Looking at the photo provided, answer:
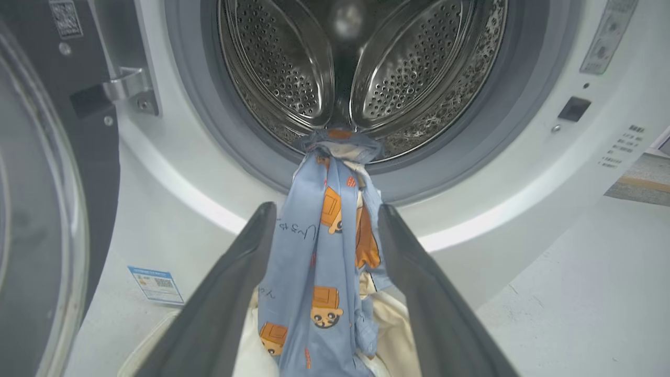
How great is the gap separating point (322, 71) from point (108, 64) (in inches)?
16.33

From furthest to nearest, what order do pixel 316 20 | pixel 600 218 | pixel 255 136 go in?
1. pixel 600 218
2. pixel 316 20
3. pixel 255 136

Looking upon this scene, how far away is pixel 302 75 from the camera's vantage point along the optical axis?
1.821 feet

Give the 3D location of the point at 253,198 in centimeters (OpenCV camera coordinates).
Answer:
(-10.0, 2.2, 32.7)

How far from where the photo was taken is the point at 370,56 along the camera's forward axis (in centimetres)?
55.0

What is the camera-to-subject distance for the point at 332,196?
30.6 cm

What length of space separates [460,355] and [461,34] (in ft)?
2.00

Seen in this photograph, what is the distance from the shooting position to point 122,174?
0.29 m

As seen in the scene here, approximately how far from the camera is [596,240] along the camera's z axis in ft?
2.83

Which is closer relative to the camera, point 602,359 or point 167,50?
point 167,50

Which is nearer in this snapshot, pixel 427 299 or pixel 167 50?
pixel 427 299

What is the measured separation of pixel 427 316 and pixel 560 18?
256 mm

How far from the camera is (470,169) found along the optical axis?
11.31 inches

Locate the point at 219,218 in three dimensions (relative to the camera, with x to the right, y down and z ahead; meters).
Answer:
(-0.144, 0.047, 0.329)

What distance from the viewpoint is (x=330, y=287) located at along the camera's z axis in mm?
296

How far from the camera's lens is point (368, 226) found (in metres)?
0.31

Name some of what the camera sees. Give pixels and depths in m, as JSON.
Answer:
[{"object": "clothes", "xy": [319, 251], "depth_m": 0.299}]

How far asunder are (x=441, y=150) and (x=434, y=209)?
0.08m
